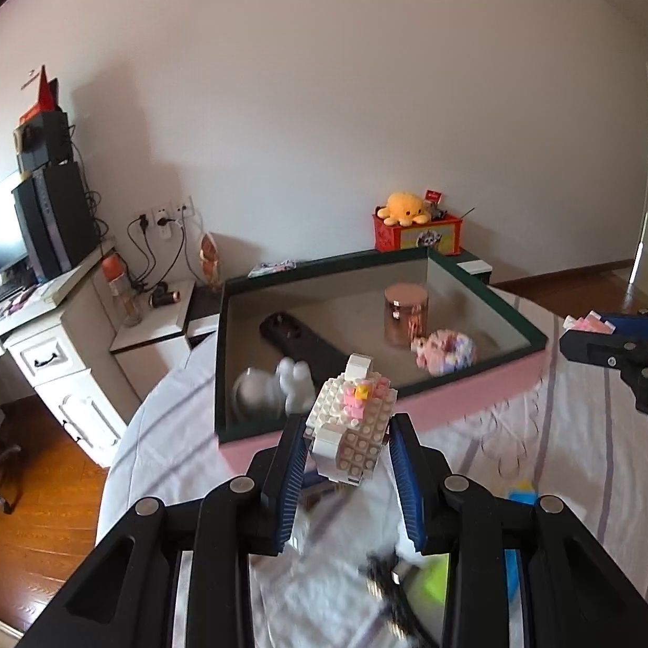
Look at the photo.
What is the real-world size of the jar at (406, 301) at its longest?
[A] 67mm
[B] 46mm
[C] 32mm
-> [A] 67mm
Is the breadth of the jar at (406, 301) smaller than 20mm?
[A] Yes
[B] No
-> [B] No
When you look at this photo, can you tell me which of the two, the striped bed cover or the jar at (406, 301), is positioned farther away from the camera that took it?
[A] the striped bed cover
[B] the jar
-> [B] the jar
